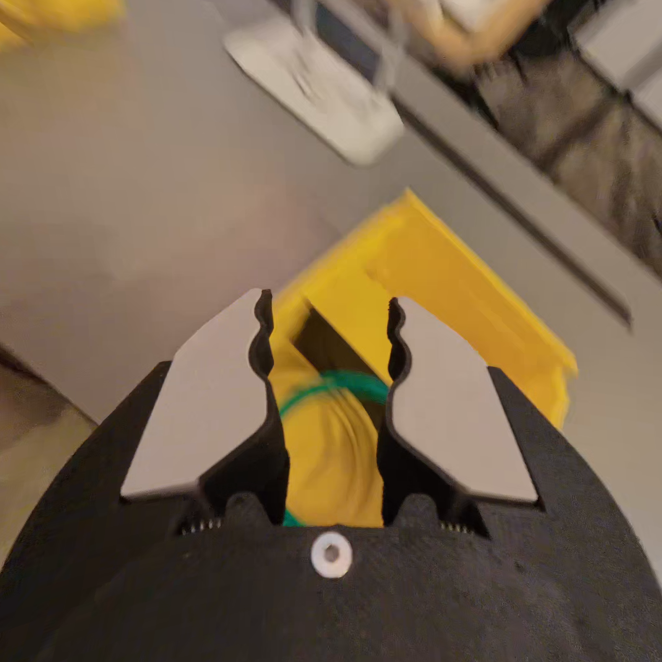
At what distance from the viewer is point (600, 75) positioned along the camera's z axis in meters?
3.336

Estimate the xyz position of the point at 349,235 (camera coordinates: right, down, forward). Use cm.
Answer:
(2.2, -11.6, 40.4)

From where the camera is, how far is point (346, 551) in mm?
51

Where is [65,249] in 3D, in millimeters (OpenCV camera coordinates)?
(-222, -69, 280)

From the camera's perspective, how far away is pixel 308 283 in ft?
0.778

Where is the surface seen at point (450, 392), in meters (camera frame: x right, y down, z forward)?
(0.029, 0.015, 0.083)

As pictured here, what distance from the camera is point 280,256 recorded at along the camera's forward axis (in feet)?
1.172

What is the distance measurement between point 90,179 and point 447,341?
362mm

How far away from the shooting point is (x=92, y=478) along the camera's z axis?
0.063 metres

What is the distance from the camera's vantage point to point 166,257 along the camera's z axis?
31.1 cm

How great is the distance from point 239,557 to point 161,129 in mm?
433

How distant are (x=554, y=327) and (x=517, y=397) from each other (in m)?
0.487

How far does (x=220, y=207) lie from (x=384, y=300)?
0.667 ft

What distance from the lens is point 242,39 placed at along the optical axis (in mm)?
462

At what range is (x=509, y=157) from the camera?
0.619 m

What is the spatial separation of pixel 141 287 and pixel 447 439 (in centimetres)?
29.7

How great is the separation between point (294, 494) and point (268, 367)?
205 mm

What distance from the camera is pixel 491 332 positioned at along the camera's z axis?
1.149ft
